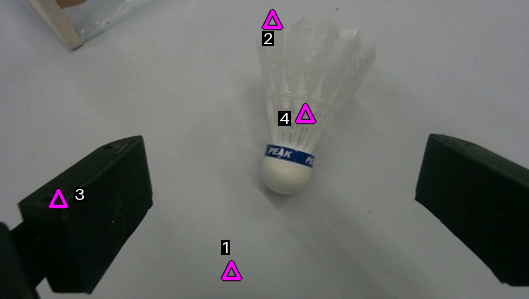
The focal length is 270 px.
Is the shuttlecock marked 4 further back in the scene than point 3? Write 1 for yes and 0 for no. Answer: 1
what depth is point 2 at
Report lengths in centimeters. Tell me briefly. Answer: The estimated depth of point 2 from the camera is 20.2 cm.
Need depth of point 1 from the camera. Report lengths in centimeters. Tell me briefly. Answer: From the viewpoint of this photo, point 1 is 13.9 cm away.
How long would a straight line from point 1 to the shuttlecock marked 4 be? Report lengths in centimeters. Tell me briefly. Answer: Taking depth into account, point 1 and the shuttlecock marked 4 are 8.9 cm apart.
